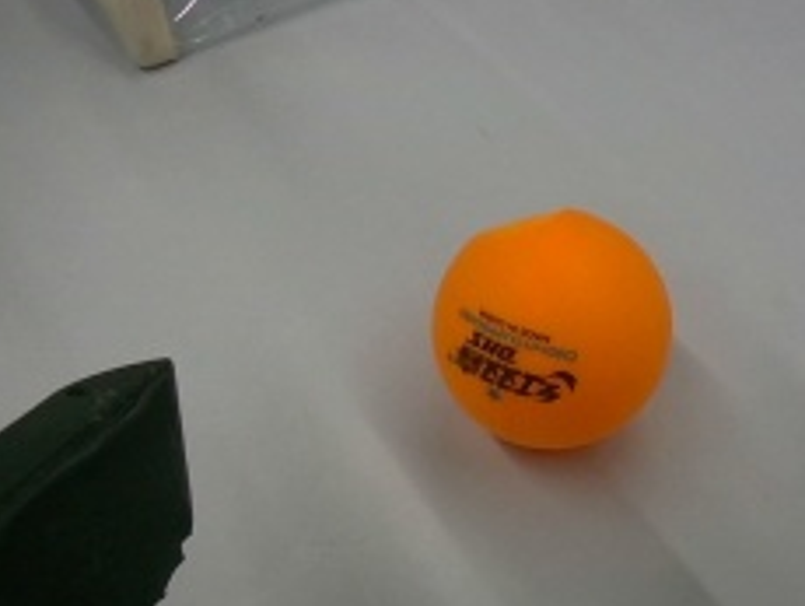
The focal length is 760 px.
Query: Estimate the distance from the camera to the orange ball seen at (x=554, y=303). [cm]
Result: The orange ball seen at (x=554, y=303) is at a depth of 11.0 centimeters.
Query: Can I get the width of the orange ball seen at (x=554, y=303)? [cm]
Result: Measured across, the orange ball seen at (x=554, y=303) comes to 3.6 centimeters.
